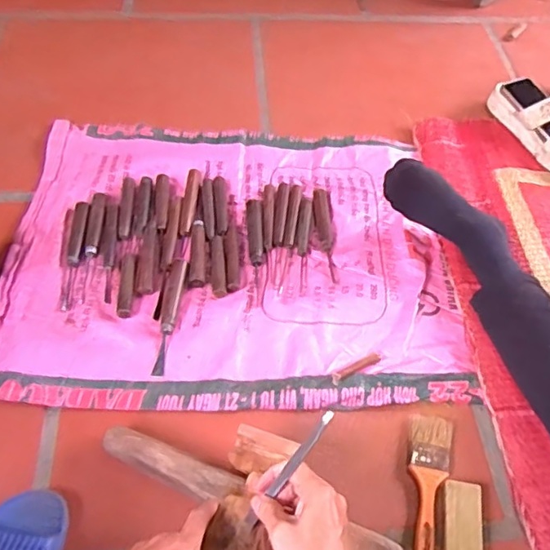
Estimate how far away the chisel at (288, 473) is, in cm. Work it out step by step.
Opposite edges: (333, 411), (247, 523)
Actual span ≈ 12.8 cm
Apparent span = √((333 - 247)² + (523 - 411)²) = 141 px
Focal length ≈ 550 px
Depth = focal length × actual span / apparent span = 550 × 12.8 / 141 = 49.9 cm
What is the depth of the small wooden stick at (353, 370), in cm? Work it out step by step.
Opposite edges: (331, 379), (380, 354)
Actual span ≈ 6.9 cm
Apparent span = √((380 - 331)² + (379 - 354)²) = 55 px
Depth = focal length × actual span / apparent span = 550 × 6.9 / 55 = 69.0 cm
